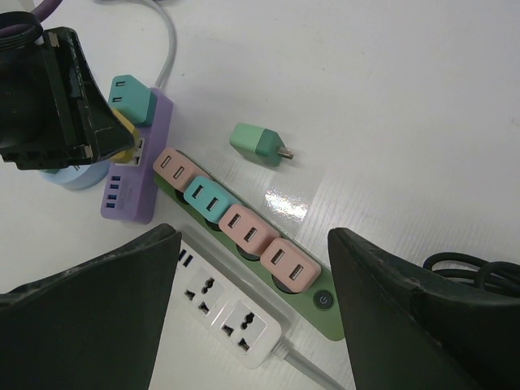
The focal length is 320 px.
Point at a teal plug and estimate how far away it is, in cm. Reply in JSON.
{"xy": [258, 144], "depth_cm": 30.7}
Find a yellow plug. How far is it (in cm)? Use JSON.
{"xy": [123, 156], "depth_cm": 32.5}
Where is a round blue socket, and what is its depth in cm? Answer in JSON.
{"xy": [75, 178], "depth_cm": 38.0}
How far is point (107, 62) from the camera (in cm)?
44.8
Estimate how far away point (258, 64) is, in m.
0.38
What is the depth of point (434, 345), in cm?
6.1
